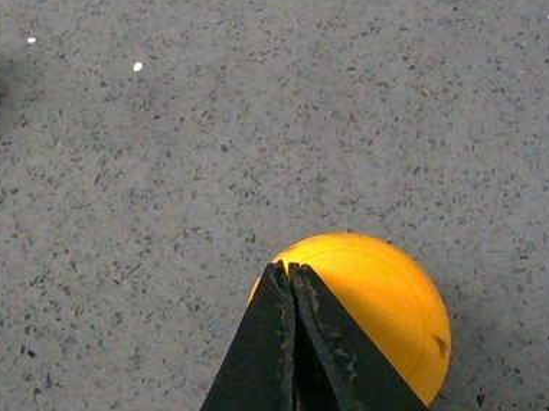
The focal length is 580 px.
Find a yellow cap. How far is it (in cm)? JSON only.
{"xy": [382, 303], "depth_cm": 10.5}
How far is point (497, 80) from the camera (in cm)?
22.9
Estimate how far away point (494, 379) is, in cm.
17.1
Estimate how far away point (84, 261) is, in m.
0.208
